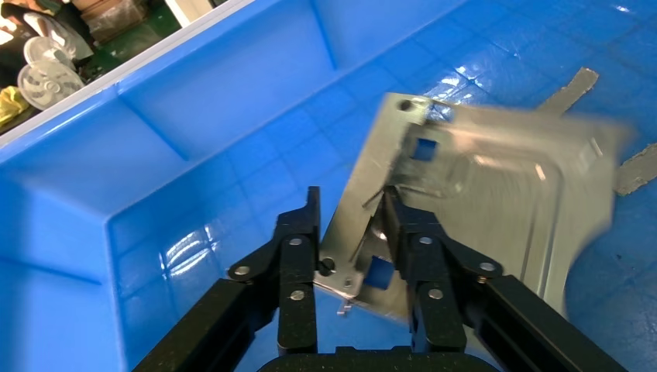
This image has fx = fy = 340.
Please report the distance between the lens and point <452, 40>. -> About 0.275 m.
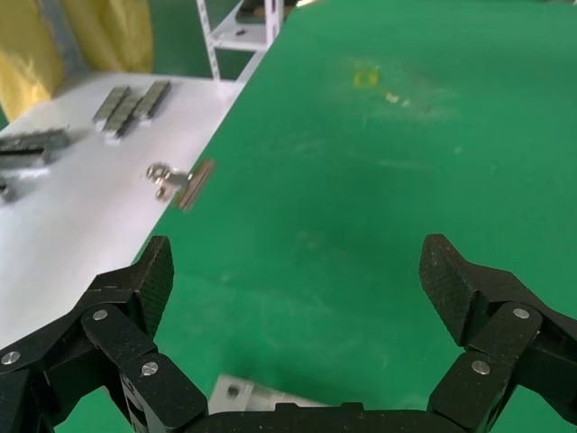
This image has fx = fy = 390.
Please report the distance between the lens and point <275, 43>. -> About 0.655 m.
